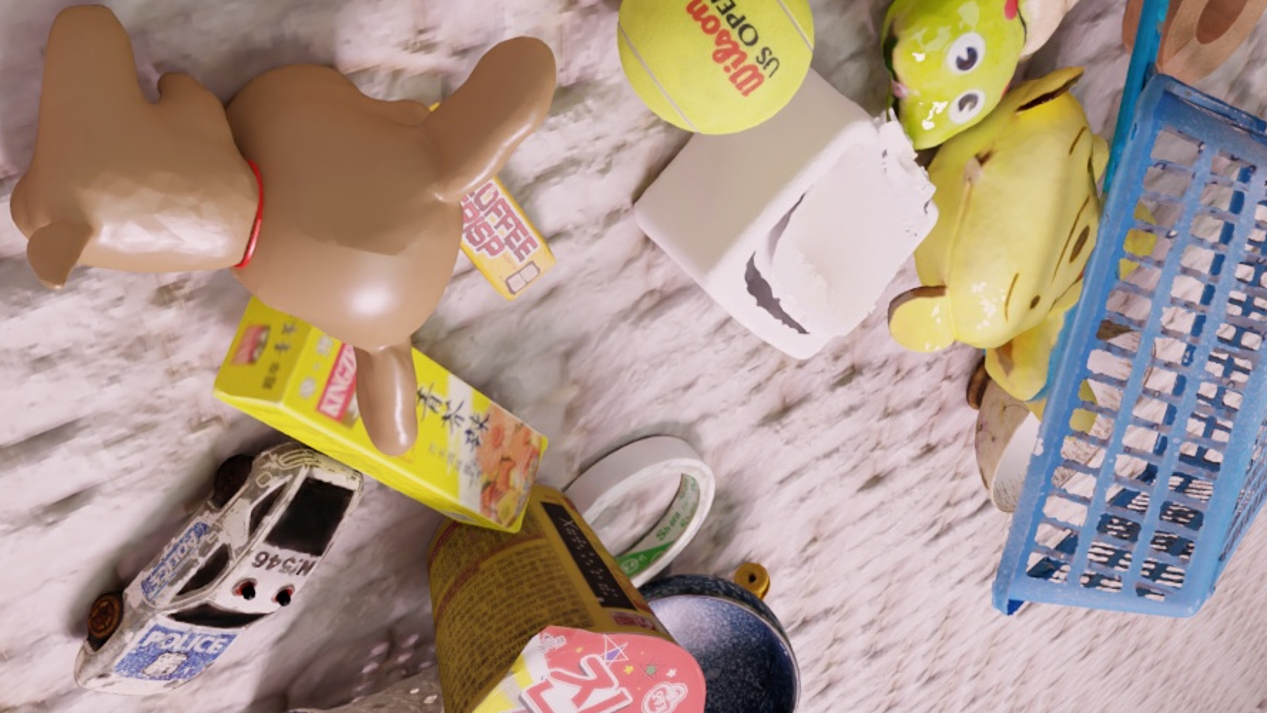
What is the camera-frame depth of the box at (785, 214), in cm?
52.7
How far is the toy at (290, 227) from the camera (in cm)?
34.1
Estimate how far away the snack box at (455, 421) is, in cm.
46.1
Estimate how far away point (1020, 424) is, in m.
0.78
